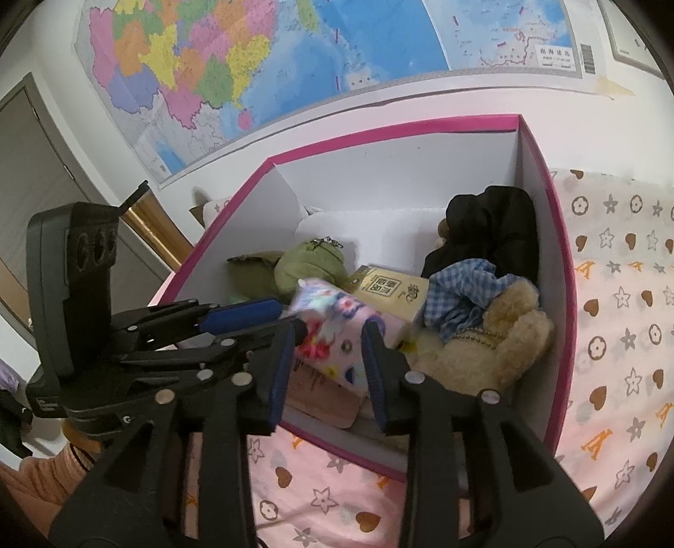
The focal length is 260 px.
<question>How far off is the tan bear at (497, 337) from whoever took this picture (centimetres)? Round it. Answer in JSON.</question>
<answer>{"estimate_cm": 10}</answer>
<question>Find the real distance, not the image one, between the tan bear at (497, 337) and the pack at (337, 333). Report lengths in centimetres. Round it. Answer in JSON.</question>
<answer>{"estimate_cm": 10}</answer>
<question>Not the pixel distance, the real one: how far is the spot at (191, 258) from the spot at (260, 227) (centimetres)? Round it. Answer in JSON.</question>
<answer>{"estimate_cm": 10}</answer>
